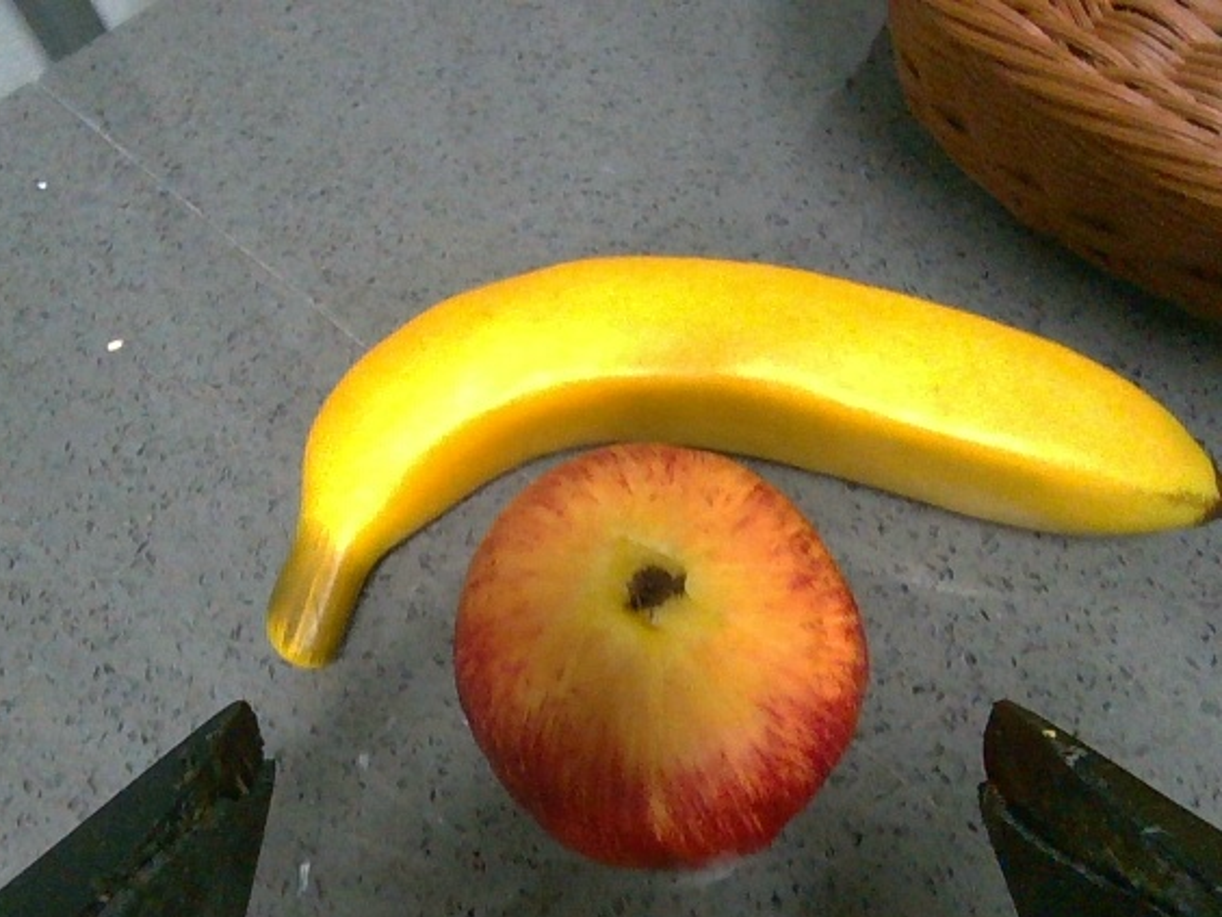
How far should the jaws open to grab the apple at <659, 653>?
62 mm
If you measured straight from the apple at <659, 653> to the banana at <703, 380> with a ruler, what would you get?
73 mm
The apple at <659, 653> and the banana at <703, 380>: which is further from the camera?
the banana
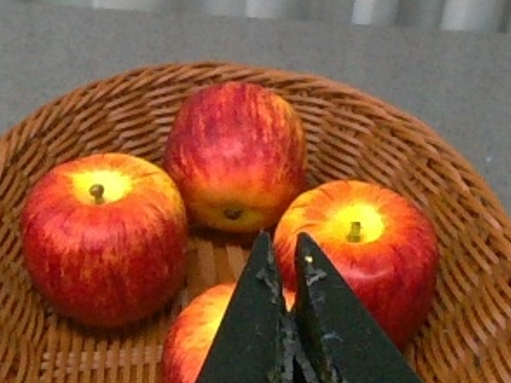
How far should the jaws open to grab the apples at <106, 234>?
67 mm
